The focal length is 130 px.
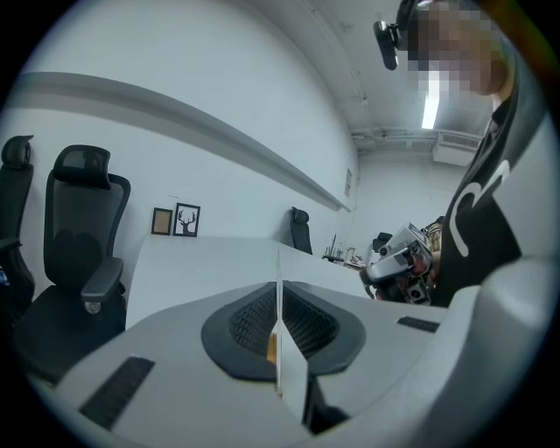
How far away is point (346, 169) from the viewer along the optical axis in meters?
2.114

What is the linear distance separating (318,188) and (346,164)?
1101 mm

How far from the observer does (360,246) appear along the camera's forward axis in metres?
2.595

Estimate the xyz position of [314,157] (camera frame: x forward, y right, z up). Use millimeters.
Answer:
(1311, 389, 691)

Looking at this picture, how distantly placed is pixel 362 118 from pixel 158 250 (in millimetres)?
3030

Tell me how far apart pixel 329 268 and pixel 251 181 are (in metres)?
0.818

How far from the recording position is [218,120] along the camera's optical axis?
592 mm

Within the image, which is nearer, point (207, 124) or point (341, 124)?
point (207, 124)

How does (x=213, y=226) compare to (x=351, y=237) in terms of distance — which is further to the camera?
(x=351, y=237)

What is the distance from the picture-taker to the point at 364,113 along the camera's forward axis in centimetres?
158.1

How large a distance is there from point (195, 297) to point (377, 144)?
3734 millimetres

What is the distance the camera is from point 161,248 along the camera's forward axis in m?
0.459

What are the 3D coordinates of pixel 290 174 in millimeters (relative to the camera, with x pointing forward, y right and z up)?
(1279, 126, 479)

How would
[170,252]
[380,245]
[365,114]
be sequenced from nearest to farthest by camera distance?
[170,252]
[365,114]
[380,245]

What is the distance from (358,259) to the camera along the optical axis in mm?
2014

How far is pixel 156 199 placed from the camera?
0.560m

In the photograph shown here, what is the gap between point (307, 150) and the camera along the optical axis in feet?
3.938
